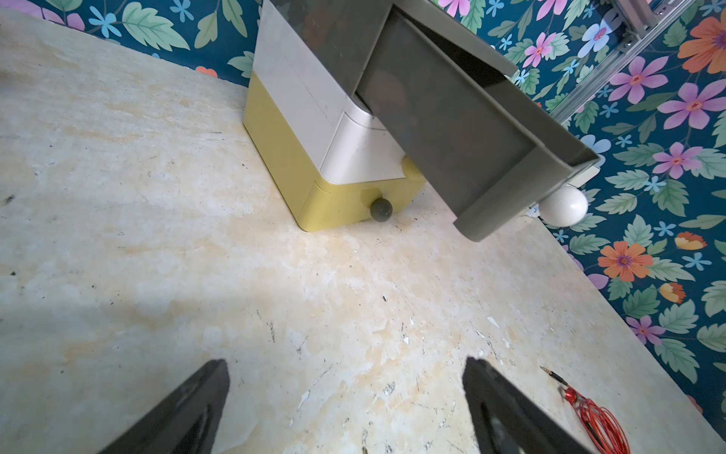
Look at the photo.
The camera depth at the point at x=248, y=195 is 29.0 centimetres.
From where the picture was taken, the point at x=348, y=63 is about 19.6 centimetres away.
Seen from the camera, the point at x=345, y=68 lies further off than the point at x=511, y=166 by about 6.4 centimetres.
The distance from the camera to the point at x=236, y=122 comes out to 36.0 centimetres.
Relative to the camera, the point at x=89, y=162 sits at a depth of 22.9 centimetres.
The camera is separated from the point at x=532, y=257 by 55.0 centimetres.
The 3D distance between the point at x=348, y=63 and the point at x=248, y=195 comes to 17.1 centimetres.
